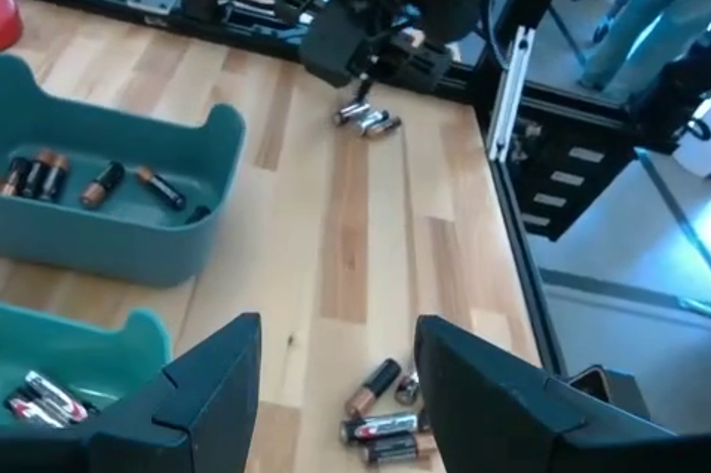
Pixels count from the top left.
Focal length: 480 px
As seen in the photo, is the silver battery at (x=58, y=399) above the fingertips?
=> no
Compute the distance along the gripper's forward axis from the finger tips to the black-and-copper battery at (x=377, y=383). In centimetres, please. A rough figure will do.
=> 18 centimetres
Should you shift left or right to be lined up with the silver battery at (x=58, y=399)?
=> left
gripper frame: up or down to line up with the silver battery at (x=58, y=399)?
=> down
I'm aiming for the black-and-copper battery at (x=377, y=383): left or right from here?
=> right
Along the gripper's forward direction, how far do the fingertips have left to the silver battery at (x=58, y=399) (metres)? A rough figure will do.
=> 0.13 metres
